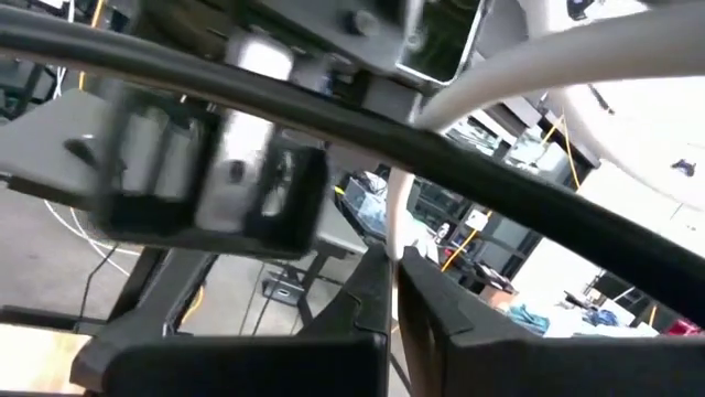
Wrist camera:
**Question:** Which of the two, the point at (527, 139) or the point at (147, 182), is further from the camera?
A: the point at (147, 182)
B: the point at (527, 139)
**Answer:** B

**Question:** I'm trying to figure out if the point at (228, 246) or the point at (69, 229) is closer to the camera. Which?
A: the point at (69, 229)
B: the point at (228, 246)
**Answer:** B

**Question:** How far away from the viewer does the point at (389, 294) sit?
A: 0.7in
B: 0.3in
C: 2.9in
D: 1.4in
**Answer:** C

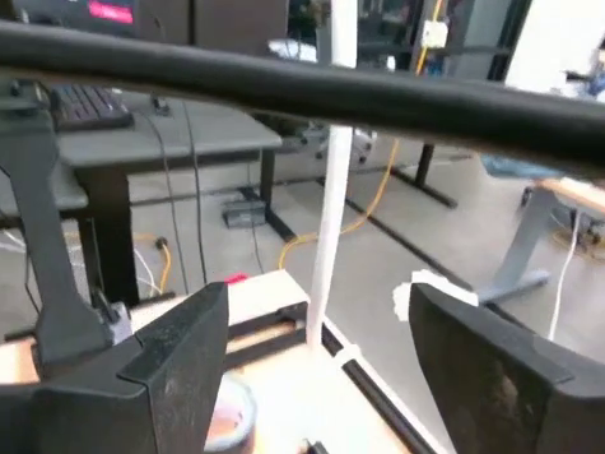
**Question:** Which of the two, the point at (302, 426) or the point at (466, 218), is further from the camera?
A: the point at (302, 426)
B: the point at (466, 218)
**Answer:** B

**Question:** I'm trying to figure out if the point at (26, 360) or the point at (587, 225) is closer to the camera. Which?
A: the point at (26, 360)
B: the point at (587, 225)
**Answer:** A

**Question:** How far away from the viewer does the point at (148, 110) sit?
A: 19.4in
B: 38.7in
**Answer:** B

